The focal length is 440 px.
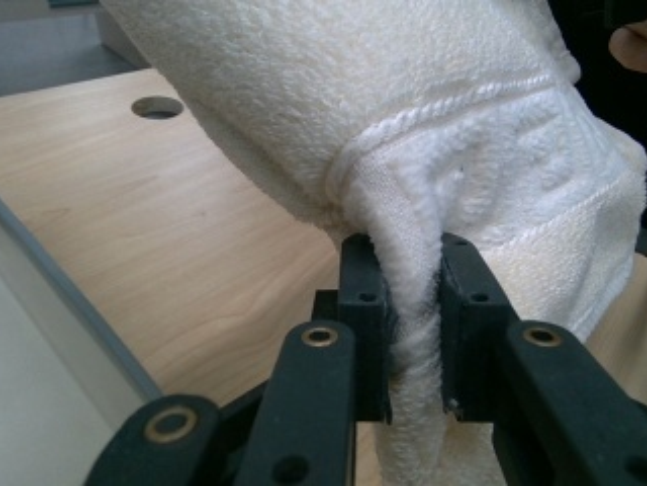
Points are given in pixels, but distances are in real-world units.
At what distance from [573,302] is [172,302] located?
0.787 feet

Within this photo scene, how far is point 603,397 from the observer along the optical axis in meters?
0.05

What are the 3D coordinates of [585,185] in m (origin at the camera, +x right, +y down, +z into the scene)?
(0.082, -0.018, 0.130)

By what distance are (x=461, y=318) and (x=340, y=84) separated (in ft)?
0.17

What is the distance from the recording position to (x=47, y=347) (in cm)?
25.4

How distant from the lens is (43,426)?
22.5 cm

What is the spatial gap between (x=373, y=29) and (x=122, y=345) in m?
0.14

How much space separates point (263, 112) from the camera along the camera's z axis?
0.09 meters

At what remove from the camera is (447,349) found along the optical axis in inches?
3.32

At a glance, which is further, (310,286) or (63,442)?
(310,286)

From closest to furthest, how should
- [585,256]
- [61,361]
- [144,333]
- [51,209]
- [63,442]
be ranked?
[585,256] → [63,442] → [61,361] → [144,333] → [51,209]

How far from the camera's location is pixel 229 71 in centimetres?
8.6

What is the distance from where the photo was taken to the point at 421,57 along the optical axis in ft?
0.32

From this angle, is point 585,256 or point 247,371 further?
point 247,371

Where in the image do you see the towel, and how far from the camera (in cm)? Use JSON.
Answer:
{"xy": [455, 152], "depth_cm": 10.1}

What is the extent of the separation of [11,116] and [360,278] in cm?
46.0

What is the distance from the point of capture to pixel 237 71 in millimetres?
86

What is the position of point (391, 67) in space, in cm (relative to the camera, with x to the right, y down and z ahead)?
(1.5, -3.7, 9.2)
